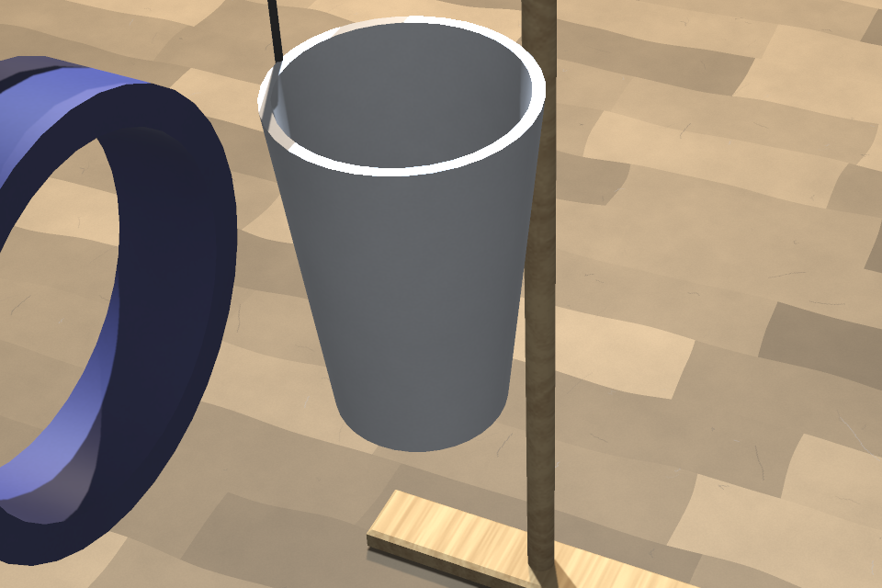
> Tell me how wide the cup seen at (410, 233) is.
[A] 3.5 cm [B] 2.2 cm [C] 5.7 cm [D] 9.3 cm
C
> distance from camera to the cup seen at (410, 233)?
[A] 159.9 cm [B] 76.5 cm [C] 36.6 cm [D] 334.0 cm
C
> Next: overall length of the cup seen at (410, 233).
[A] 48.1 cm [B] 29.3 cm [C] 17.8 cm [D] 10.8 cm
D
